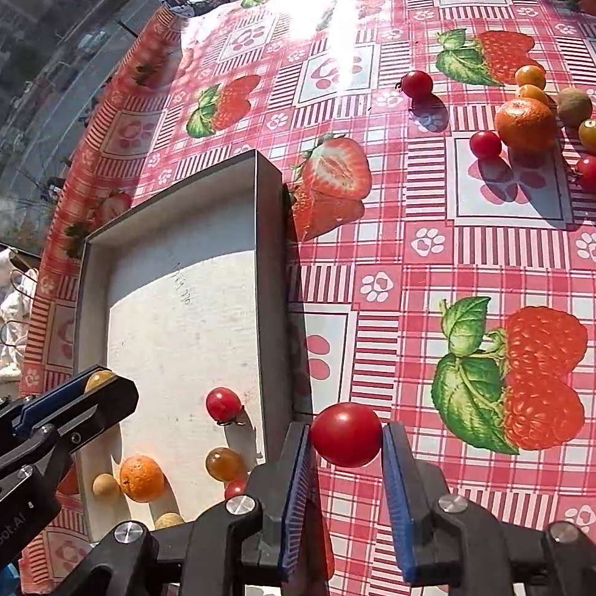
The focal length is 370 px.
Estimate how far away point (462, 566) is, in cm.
6.1
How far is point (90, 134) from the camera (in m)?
0.302
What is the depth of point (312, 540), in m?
0.208
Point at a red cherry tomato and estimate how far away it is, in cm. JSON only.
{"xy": [344, 434], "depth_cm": 11.6}
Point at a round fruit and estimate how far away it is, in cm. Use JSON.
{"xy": [527, 126], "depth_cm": 17.0}
